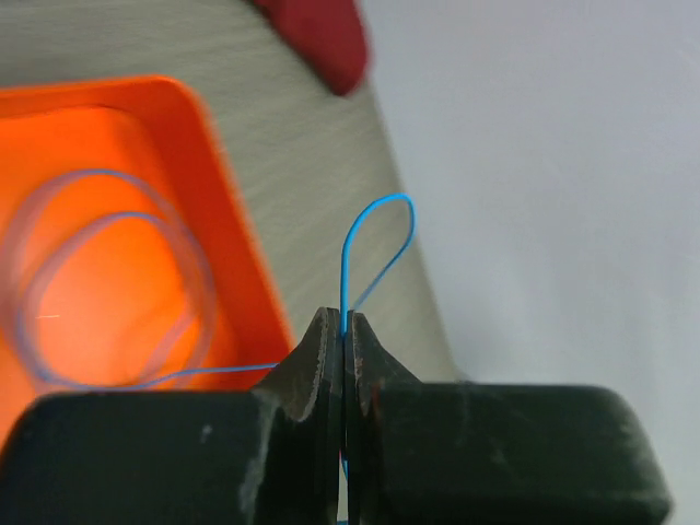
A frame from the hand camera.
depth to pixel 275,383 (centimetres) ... 8
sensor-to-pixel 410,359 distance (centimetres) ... 49
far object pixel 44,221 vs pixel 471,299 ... pixel 471,299
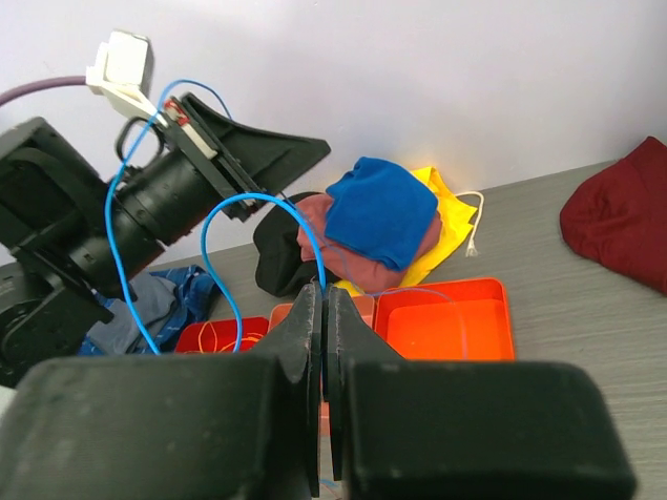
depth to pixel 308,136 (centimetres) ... 72
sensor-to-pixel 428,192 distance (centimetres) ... 67
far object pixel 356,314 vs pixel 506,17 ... pixel 506,17
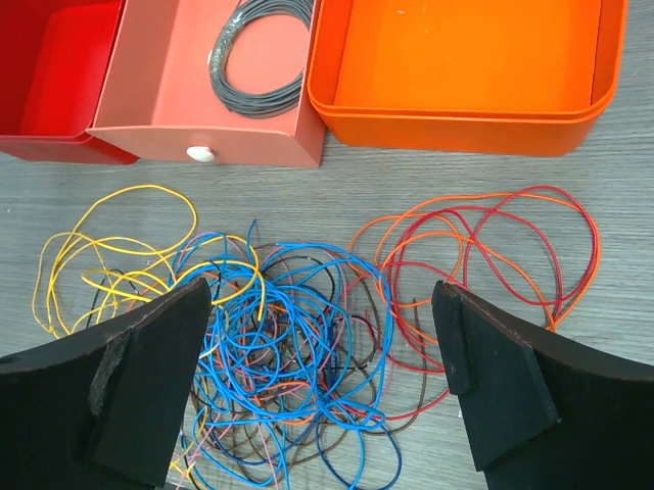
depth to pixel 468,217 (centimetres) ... 28
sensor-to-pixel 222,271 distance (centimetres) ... 33
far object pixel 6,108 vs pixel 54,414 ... pixel 6,108
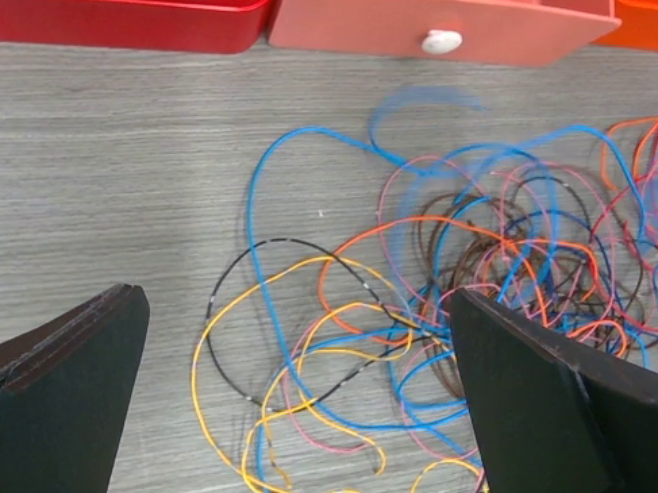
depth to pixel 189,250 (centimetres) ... 28
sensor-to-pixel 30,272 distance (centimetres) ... 26
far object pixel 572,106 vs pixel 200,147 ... pixel 572,106
